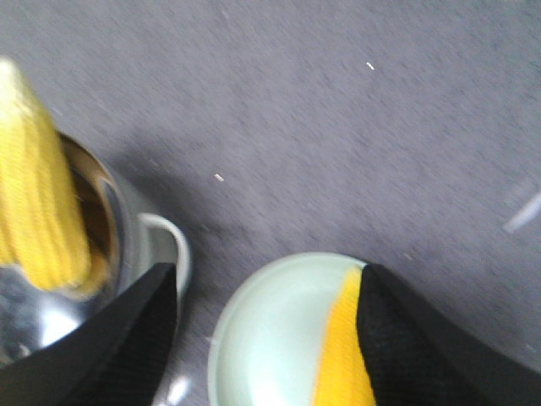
**distance the spot at <62, 140> and the spot at <174, 365>
[centimetres]**
About 22.2 centimetres.

**How far is the spot at <298, 295> from the spot at <321, 129> in centimetres?**
About 18.2 centimetres.

**What's the additional depth of the spot at <222, 135> compared with the spot at <62, 140> in centimetres?**
About 13.7 centimetres.

**Range to the spot at <321, 129> in centimetres?**
About 46.0 centimetres.

